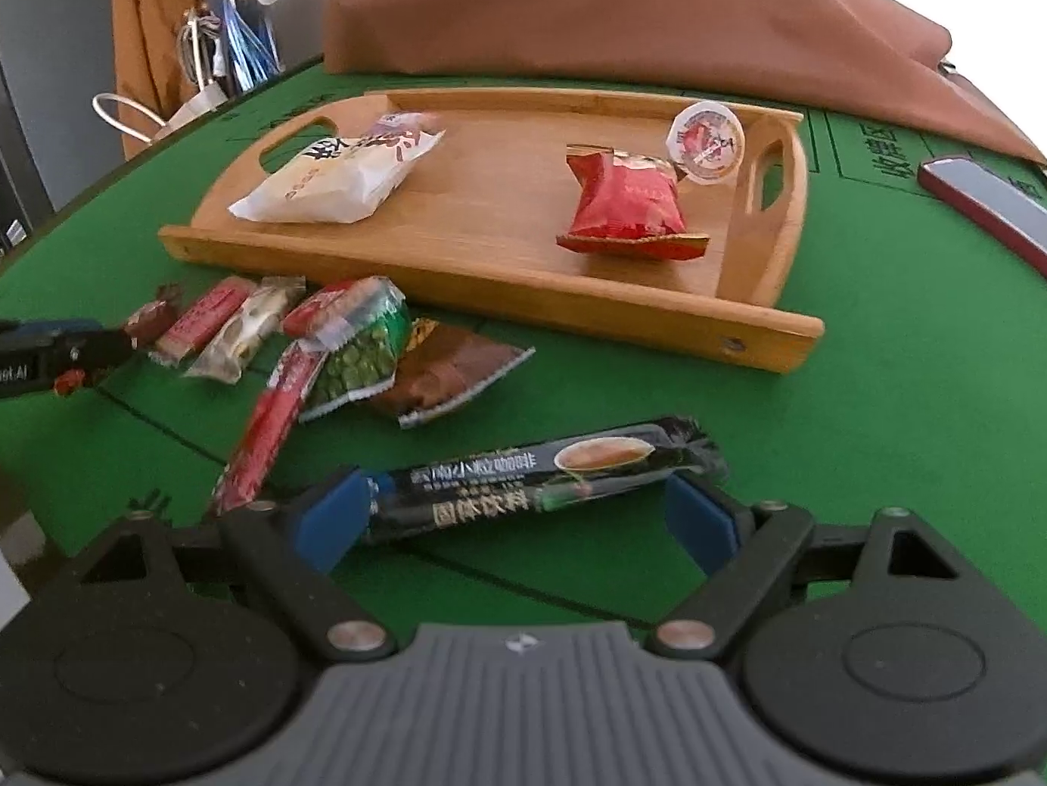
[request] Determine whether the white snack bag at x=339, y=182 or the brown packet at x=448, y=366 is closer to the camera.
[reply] Looks like the brown packet.
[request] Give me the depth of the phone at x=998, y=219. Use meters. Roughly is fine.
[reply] The phone at x=998, y=219 sits about 0.26 m away.
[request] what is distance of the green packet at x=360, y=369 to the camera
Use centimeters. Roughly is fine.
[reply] The camera is 21 cm from the green packet at x=360, y=369.
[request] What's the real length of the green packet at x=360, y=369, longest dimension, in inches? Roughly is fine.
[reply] That's around 2 in.
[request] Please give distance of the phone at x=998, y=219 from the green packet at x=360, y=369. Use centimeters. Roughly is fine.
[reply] That's roughly 39 cm.
